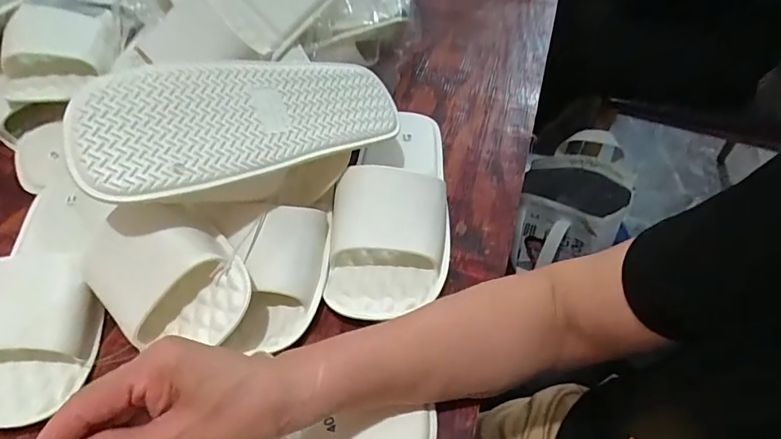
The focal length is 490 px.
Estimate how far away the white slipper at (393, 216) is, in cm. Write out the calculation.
Opposite edges: (404, 112), (381, 320)
True size parallel to the image plane ≈ 19.0 cm
Size in pixels = √((404 - 381)² + (320 - 112)²) = 209 px
Depth = focal length × true size / size in pixels = 490 × 19.0 / 209 = 44.5 cm
